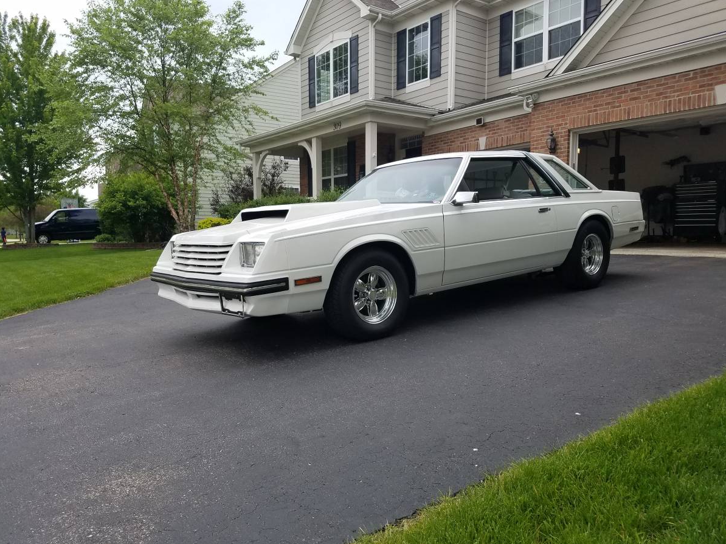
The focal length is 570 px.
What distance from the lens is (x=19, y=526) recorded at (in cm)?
236

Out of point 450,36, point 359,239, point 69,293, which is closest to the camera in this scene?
point 359,239

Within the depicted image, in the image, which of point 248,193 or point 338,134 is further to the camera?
point 248,193

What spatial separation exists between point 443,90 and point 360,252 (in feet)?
37.8

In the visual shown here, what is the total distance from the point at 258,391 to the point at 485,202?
305 centimetres

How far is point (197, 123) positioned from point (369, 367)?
15421mm

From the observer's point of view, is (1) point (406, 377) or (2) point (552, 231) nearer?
(1) point (406, 377)

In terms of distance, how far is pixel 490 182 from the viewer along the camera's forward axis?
5.89 m

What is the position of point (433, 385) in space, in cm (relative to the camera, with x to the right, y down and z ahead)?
(47, 76, 378)

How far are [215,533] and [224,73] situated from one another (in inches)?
705

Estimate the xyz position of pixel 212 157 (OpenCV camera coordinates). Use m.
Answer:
(-6.18, -4.69, 23.21)

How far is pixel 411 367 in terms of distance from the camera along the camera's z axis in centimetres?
416

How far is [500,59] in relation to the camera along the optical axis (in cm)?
1497

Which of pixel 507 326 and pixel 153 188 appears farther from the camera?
pixel 153 188

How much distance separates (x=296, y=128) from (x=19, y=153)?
14760 mm

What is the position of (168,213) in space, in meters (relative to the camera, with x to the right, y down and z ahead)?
(-7.08, -2.13, 20.61)

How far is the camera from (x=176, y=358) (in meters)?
4.76

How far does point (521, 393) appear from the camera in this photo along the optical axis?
3.55 m

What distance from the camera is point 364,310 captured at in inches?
195

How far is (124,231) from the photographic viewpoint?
799 inches

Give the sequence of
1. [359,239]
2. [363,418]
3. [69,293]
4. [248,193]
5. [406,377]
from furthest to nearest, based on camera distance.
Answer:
[248,193] → [69,293] → [359,239] → [406,377] → [363,418]

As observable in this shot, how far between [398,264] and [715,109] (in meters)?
7.32

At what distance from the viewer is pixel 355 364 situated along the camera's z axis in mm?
4289
